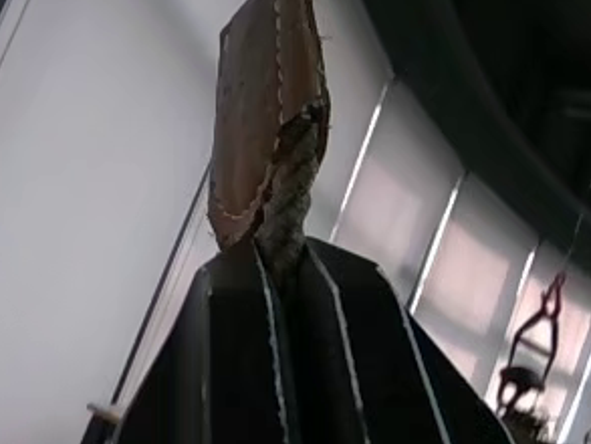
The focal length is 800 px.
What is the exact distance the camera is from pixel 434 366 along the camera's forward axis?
0.07m

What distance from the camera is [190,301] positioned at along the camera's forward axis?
0.263 feet

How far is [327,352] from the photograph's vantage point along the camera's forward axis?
2.95 inches

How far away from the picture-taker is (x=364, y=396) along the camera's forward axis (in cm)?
6.8

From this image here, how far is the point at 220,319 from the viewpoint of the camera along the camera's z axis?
7.5 cm

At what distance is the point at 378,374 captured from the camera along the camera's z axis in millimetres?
71

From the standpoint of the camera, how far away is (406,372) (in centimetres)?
7.1

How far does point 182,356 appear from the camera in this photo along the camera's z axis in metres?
0.07

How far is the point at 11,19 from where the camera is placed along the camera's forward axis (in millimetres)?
1396
